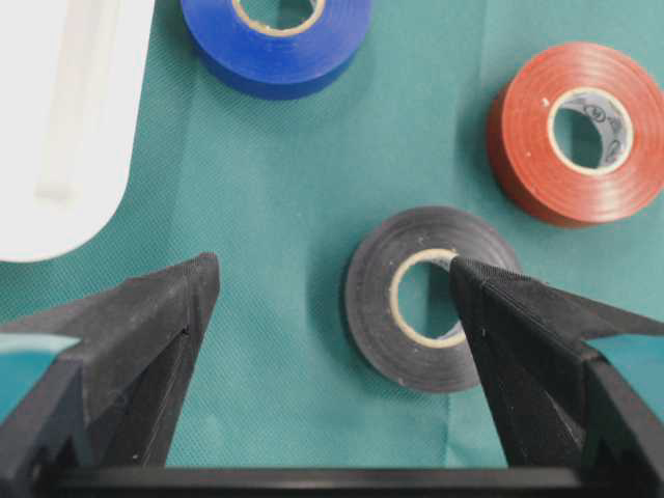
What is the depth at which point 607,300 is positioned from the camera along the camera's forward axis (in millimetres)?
274

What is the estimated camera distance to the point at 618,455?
0.09m

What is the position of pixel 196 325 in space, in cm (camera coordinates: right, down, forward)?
(-2.8, 1.8, 14.7)

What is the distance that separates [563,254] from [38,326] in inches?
8.85

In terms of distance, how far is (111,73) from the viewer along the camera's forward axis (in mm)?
219

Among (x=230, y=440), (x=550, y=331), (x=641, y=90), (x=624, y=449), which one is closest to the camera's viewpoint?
(x=624, y=449)

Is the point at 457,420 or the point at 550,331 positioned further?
the point at 457,420

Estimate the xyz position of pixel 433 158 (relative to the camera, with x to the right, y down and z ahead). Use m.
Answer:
(0.046, -0.036, 0.273)

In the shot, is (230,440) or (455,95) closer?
(230,440)

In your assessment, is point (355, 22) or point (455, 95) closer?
point (355, 22)

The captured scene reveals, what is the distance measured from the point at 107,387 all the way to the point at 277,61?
0.18m

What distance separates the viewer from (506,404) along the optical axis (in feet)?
0.43

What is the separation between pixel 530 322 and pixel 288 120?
0.17 metres

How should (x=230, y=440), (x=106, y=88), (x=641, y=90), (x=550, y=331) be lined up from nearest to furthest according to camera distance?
(x=550, y=331), (x=106, y=88), (x=230, y=440), (x=641, y=90)

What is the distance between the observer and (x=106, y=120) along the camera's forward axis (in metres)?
0.22

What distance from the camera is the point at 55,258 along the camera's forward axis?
245 mm

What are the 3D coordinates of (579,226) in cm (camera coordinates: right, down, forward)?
(10.6, -0.7, 27.0)

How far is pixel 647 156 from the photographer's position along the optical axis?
265mm

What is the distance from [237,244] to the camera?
0.840 ft

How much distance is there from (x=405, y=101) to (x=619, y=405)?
0.20 m

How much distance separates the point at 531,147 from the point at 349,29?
8.5 cm

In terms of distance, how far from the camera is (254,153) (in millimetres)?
262

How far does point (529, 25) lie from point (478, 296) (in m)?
0.19
